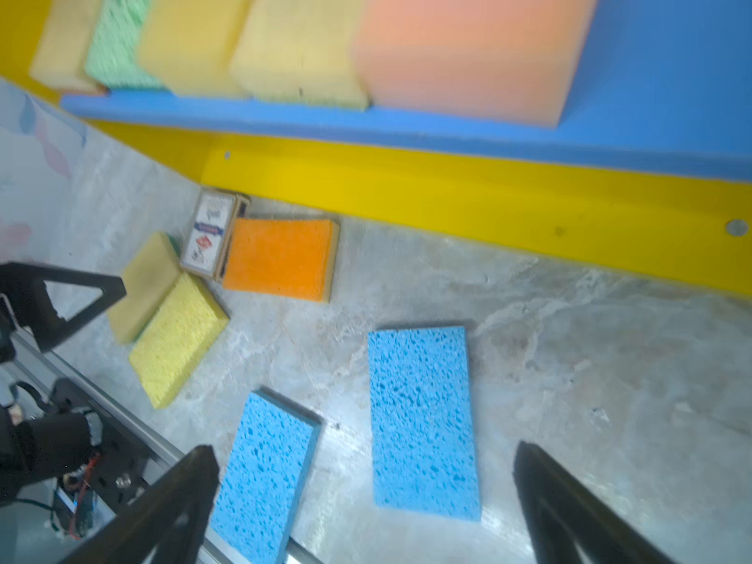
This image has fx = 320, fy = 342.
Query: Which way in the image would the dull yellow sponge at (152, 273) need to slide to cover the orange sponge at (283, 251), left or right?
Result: Right.
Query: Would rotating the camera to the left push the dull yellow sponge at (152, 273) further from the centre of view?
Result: No.
